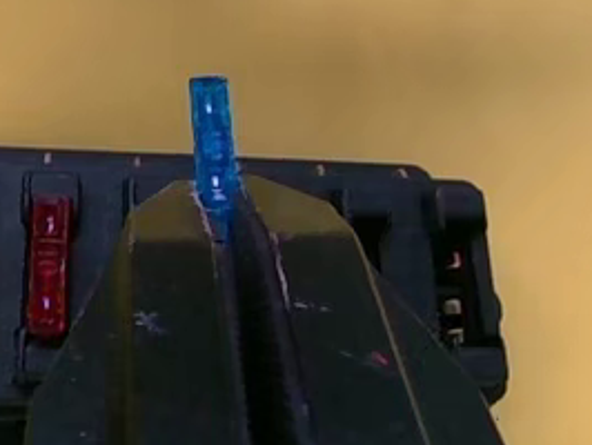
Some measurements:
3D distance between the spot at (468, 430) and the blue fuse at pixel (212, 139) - 1.8 inches
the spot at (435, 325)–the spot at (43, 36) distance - 3.5 inches
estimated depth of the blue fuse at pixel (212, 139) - 3.9 inches
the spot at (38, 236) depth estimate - 4.8 inches
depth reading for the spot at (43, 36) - 6.4 inches
